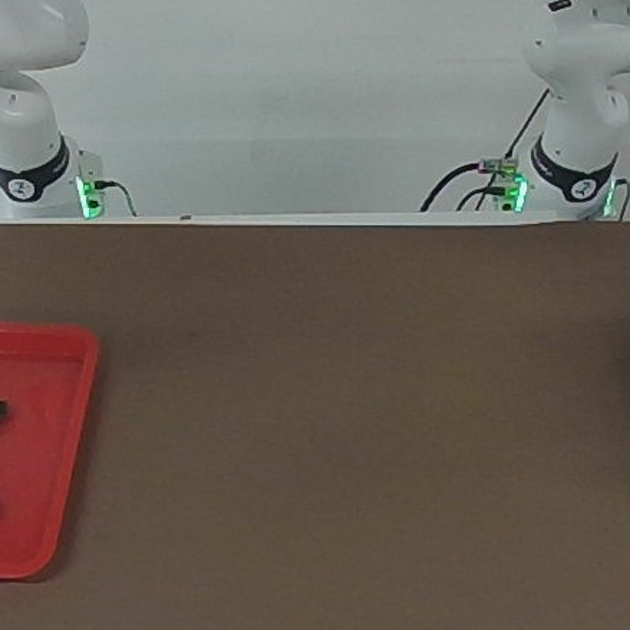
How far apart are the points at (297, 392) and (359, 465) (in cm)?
12.6
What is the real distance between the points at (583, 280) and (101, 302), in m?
0.645
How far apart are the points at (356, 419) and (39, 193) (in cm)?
59.9
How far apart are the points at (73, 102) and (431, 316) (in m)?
1.030
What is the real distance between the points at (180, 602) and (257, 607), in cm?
8.1
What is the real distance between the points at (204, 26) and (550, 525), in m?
1.188
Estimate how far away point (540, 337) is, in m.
1.136
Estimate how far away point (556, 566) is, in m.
0.950
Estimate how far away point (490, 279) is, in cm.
119.8
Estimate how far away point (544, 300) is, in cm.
117.1
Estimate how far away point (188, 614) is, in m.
0.909
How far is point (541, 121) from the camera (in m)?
1.305
